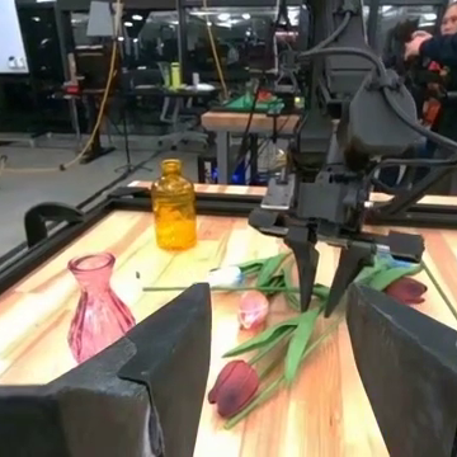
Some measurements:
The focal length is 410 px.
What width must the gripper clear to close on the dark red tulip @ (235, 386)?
1.5 inches.
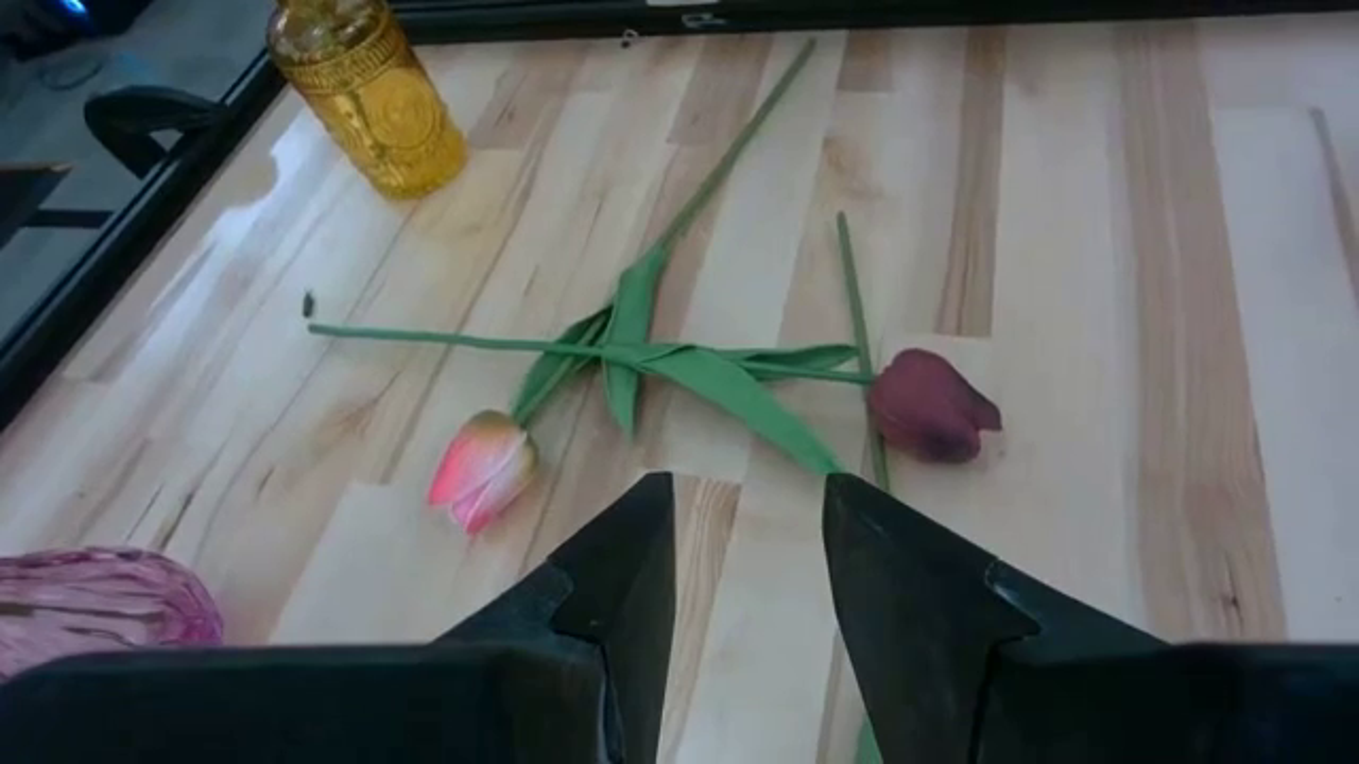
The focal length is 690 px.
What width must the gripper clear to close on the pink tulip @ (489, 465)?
1.6 inches.
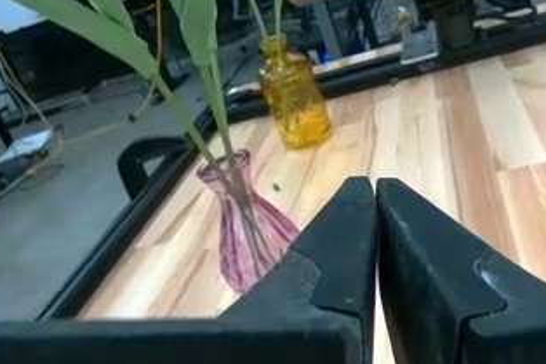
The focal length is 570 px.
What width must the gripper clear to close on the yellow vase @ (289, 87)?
2.3 inches.
